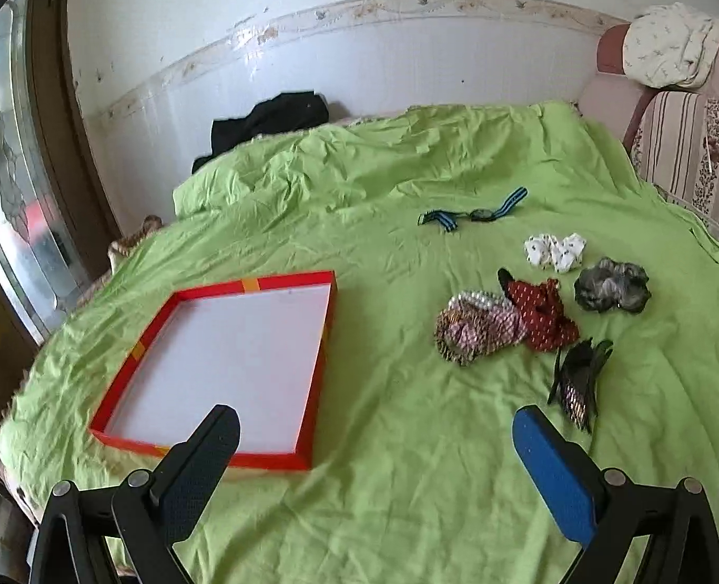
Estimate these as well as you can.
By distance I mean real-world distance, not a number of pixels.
The Euclidean distance from point x=524, y=437 to point x=330, y=472 measures 0.178 m.
The Euclidean distance from point x=199, y=242 to point x=443, y=263 measures 0.500 m.
The Euclidean distance from point x=182, y=486 to point x=351, y=221 measures 0.581 m.
The depth at point x=182, y=486 is 0.064 m.
